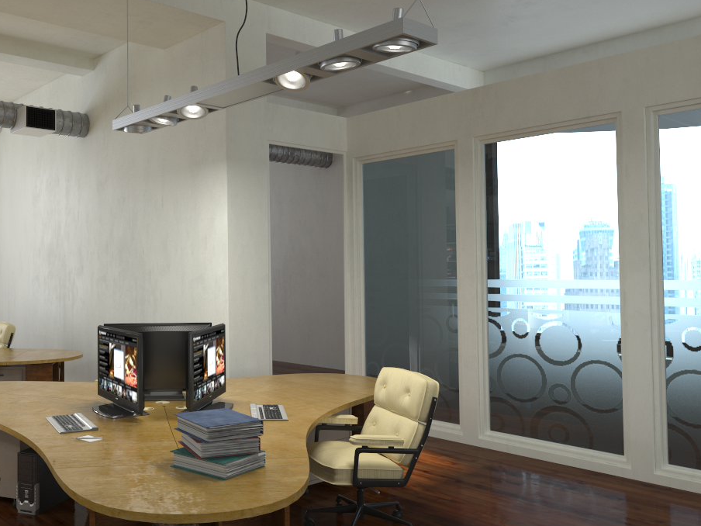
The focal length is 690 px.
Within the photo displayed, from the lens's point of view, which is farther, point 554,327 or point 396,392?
point 554,327

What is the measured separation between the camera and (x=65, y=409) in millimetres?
4421

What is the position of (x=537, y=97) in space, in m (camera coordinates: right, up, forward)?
(1.61, 1.47, 6.58)

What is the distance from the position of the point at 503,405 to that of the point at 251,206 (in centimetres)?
302

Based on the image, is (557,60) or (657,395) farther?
(557,60)

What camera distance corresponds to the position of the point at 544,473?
20.1ft

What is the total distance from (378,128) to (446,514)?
13.8 feet

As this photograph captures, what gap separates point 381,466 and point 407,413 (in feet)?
1.25

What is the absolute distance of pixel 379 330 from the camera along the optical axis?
779cm

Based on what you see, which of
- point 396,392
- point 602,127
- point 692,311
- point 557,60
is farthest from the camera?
point 557,60

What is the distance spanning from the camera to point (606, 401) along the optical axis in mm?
6306

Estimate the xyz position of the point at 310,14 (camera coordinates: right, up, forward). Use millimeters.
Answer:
(-428, 2679, 7456)

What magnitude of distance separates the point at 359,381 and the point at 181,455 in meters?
2.91

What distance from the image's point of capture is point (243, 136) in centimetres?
680

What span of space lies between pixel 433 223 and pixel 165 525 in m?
4.99

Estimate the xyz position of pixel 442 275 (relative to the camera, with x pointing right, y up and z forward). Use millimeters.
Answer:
(892, -119, 7293)

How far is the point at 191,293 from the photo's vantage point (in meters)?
6.99

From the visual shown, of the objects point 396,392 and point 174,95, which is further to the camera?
point 174,95

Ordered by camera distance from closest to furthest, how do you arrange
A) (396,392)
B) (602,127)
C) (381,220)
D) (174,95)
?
(396,392) → (602,127) → (174,95) → (381,220)

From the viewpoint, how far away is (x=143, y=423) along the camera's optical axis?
408cm

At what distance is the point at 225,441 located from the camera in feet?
10.4

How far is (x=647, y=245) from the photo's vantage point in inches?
237

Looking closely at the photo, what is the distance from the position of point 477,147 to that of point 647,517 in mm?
3421
